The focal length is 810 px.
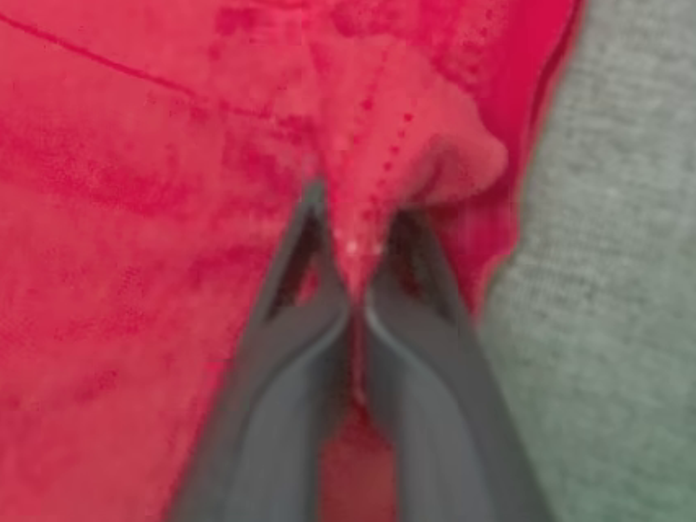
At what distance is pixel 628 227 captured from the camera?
0.094m

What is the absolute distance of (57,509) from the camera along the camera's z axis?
106mm

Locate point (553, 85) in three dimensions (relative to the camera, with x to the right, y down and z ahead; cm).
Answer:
(2.6, -2.2, 9.7)

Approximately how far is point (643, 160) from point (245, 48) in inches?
2.08

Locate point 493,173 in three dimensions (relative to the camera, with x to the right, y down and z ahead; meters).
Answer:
(0.017, -0.010, 0.093)

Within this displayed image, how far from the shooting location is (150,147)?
10.6 cm

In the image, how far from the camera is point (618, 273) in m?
0.094

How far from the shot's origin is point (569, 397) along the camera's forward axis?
95 mm

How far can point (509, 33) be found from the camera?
97mm

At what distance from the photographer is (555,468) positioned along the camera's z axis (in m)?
0.095

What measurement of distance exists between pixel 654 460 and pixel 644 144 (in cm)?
3.6

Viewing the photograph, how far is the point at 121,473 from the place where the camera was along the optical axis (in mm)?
104

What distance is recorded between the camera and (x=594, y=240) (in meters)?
0.095

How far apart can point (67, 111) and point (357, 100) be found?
43 millimetres

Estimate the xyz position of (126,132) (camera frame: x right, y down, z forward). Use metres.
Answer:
(-0.030, -0.017, 0.107)

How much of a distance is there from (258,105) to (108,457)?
49 mm

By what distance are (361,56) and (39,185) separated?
4.9cm
